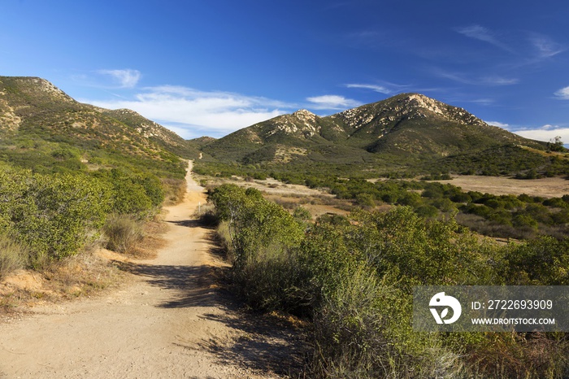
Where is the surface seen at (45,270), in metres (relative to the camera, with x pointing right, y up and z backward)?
(-5.96, -2.01, -7.17)

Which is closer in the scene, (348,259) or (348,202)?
(348,259)

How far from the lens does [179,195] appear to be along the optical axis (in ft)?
96.1

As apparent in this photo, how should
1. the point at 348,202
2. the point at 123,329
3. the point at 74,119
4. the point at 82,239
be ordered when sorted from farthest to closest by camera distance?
the point at 74,119
the point at 348,202
the point at 82,239
the point at 123,329

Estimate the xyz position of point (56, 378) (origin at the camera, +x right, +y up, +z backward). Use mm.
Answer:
(-3136, -2599, -3961)

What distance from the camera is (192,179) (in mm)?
46281

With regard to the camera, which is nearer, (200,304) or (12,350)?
(12,350)

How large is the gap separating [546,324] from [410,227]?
2.73 meters

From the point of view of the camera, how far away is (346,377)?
367 cm

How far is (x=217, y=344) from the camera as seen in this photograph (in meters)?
5.32

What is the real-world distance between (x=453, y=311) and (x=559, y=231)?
18.0 meters

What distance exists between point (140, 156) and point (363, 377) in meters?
55.7

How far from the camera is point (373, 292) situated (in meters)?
4.26

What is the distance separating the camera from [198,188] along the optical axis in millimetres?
37312

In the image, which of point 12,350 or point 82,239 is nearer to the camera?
point 12,350

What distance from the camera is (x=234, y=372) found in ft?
14.7

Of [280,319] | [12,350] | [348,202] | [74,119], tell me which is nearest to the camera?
[12,350]

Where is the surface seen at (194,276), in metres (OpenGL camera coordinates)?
(-2.91, -2.83, -9.32)

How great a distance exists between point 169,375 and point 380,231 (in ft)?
16.4

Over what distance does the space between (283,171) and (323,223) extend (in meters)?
63.0

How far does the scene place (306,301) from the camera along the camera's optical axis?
686 centimetres

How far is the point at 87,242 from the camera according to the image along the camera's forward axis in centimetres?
838

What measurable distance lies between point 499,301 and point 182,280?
8094 mm
